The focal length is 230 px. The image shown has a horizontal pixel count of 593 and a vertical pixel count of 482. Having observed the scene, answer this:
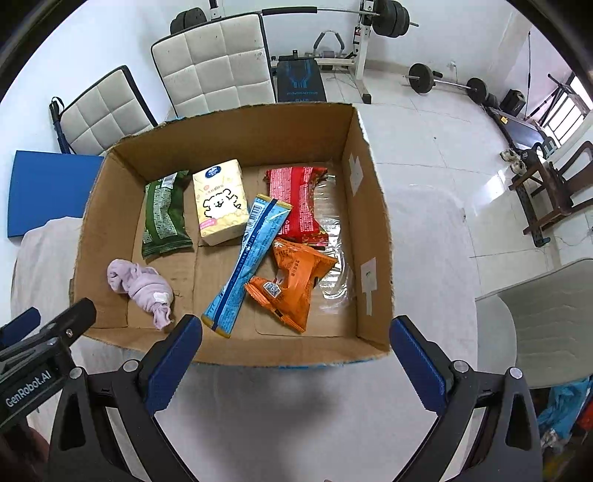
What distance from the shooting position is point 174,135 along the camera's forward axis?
0.232m

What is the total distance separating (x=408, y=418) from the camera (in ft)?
0.690

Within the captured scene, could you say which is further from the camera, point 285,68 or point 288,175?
point 285,68

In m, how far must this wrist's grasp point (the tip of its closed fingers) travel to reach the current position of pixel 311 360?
0.048

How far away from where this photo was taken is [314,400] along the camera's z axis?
9.01 inches

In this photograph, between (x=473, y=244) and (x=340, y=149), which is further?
(x=473, y=244)

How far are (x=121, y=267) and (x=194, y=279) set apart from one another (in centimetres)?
9.8

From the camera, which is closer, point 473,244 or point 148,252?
point 148,252

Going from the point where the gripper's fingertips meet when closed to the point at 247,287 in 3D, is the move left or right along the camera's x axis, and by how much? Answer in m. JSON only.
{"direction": "left", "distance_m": 0.050}

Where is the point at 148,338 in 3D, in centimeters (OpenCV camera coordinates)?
(-15.8, 9.3, 19.5)

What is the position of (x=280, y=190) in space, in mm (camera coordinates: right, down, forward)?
(-17, -71, 258)

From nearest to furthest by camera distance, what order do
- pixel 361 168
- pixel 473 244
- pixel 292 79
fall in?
pixel 361 168, pixel 473 244, pixel 292 79

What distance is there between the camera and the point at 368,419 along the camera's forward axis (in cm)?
21.5

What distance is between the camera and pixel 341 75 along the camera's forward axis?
4.742ft

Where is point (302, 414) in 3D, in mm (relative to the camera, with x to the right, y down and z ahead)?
(8, 195, 223)

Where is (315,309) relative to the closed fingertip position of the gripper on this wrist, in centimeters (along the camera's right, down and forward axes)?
(2.1, 2.9, 12.4)

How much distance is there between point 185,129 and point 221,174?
7.7 centimetres

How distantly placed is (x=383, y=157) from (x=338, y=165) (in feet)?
3.477

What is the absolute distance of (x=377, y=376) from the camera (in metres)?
0.233

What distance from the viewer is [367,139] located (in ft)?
0.625

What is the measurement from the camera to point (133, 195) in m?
0.282

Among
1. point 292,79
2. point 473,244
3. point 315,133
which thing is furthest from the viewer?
point 292,79

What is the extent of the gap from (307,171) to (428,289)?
215 mm

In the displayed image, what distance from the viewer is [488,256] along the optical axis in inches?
38.24

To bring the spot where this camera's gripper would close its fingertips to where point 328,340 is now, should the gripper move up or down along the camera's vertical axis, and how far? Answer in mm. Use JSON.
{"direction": "down", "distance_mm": 57}

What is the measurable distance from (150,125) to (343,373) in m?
0.948

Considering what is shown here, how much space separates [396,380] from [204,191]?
1.078 feet
